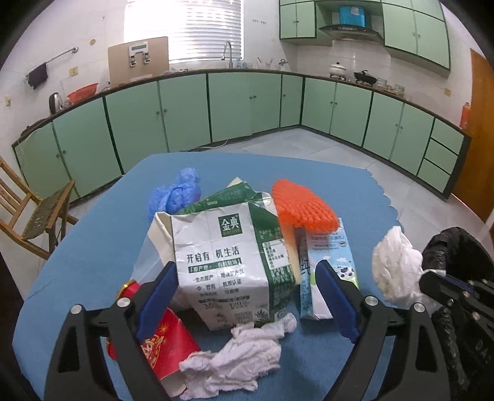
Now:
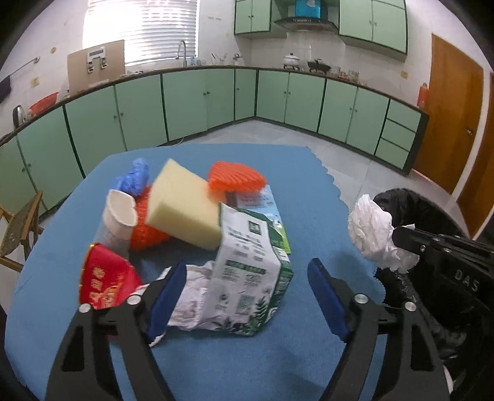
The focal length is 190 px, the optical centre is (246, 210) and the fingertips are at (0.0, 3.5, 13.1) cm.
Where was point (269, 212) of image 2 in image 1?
[342, 255]
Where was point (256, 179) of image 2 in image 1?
[330, 220]
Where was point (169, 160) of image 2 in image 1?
[232, 181]
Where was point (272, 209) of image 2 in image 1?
[345, 252]
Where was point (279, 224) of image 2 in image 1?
[353, 273]
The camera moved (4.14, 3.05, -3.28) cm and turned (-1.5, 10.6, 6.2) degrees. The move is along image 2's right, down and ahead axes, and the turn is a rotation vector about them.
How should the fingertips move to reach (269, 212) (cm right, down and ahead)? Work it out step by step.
Same point in image 1: (342, 255)
Lens distortion: too large to triangulate
Depth ~ 21.8 cm
Right of the camera = (x - centre x) * depth / focal length = (269 - 246) * 21.8 / 190 = 2.6 cm
Down from the camera = (y - centre y) * depth / focal length = (212 - 210) * 21.8 / 190 = 0.2 cm
From the fingertips = (right, down, depth) - fingertips = (2.6, 0.2, 21.8) - (0.0, 3.5, 13.1) = (2.6, -3.3, 8.7) cm
Is that point where the fingertips would close? no
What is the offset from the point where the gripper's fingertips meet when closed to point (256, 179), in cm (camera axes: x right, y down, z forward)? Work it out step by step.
Same point in image 1: (330, 220)
Lens distortion: too large to triangulate
Depth ~ 21.9 cm
Right of the camera = (x - centre x) * depth / focal length = (256 - 246) * 21.9 / 190 = 1.2 cm
Down from the camera = (y - centre y) * depth / focal length = (179 - 210) * 21.9 / 190 = -3.6 cm
From the fingertips = (right, down, depth) - fingertips = (1.2, -3.6, 21.9) - (0.0, 3.5, 13.1) = (1.2, -7.1, 8.8) cm
Is that point where the fingertips would close? no
